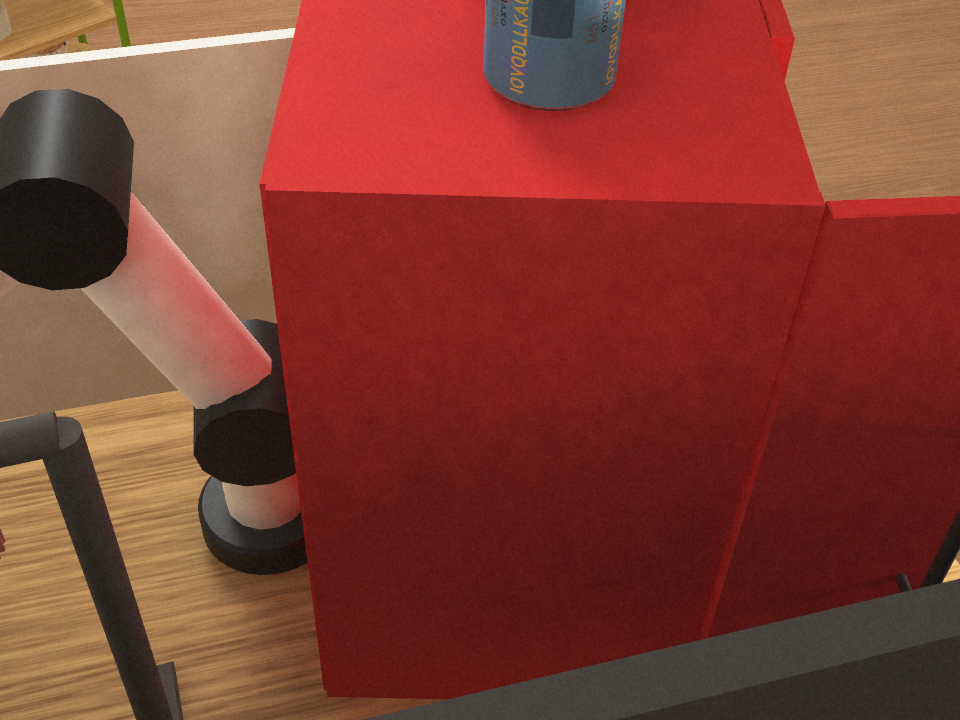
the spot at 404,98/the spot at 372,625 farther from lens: The spot at 372,625.
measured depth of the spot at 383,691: 929 millimeters.
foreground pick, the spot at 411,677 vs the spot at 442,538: The spot at 442,538.
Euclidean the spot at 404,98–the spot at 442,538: 296 millimeters.
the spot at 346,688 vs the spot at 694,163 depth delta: 314 millimeters.
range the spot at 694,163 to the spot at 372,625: 430 millimeters.
